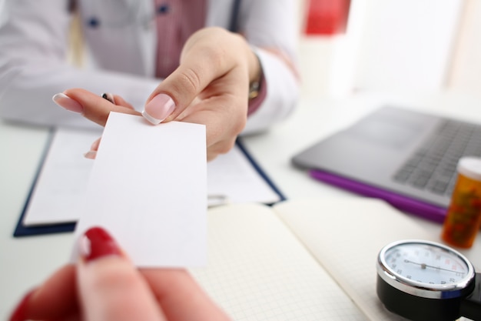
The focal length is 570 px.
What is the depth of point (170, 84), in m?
0.389
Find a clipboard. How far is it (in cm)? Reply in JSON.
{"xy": [71, 225], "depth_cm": 48.7}
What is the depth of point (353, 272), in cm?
44.3
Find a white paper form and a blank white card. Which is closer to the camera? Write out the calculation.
White paper form: pixel (77, 172), depth: about 48.1 cm
Blank white card: pixel (150, 191), depth: about 33.4 cm
Compare the depths: 33.4 < 48.1
Closer to the camera: blank white card
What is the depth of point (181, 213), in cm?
33.0
